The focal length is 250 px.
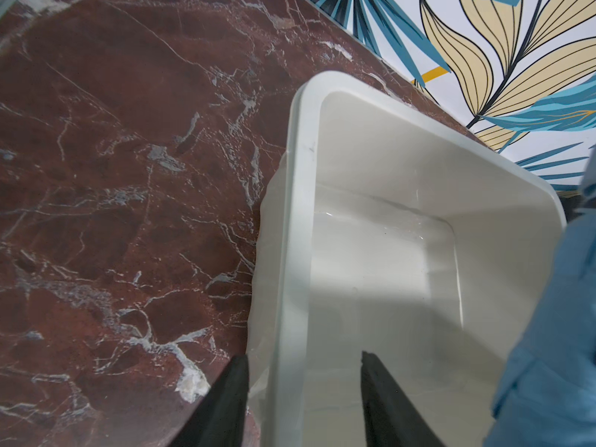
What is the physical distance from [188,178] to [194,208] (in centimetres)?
2.8

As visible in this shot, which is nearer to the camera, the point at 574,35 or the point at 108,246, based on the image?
the point at 108,246

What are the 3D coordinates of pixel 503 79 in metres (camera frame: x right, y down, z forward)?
(0.352, -0.231, 0.418)

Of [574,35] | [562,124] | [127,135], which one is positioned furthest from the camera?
[562,124]

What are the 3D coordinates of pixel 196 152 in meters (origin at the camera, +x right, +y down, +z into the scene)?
(-0.098, -0.065, 0.245)

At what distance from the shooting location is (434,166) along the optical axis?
211 millimetres

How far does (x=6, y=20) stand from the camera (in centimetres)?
20.2

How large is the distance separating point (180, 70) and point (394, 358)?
372mm

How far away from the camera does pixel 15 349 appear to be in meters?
0.168

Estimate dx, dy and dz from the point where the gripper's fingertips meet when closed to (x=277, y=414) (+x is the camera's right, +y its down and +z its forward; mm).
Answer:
(-10, 16, -3)

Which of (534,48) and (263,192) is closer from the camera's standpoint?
(263,192)

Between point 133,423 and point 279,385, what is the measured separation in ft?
0.543

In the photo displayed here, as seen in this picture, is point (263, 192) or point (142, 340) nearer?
point (142, 340)

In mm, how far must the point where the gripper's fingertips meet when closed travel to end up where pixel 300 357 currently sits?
5

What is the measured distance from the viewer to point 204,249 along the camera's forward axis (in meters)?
0.230

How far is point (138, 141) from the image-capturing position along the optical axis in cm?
22.5

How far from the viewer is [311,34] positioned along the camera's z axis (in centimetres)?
34.6

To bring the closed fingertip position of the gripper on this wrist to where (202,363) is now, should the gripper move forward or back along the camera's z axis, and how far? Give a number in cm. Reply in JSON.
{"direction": "forward", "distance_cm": 11.6}

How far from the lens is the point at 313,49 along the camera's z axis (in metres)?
0.341

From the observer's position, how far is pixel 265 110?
28.9 centimetres

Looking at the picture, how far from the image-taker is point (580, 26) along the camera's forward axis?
0.336 meters

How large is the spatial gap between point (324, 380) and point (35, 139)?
0.308 m

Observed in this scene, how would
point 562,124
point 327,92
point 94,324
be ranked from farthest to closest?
1. point 562,124
2. point 94,324
3. point 327,92

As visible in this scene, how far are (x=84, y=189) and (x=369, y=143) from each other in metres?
0.225

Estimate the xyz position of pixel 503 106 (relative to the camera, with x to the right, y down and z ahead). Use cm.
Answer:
(38.7, -20.6, 46.0)

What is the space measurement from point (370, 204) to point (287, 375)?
0.757 feet

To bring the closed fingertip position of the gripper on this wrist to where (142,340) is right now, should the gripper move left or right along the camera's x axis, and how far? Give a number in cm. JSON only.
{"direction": "left", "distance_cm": 12.3}
